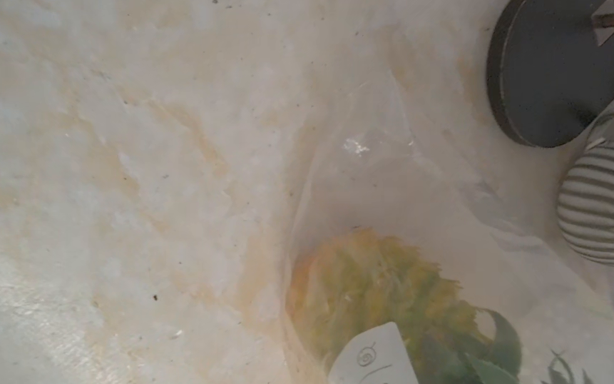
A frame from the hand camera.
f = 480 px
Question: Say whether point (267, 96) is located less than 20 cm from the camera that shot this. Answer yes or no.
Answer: No.

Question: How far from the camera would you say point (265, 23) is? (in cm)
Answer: 31.7 cm.

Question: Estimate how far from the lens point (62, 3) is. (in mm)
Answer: 282 mm.

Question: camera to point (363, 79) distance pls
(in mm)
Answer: 346 mm.

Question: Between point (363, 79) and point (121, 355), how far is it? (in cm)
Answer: 24.4 cm.

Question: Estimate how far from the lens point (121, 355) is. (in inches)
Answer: 12.9 in.

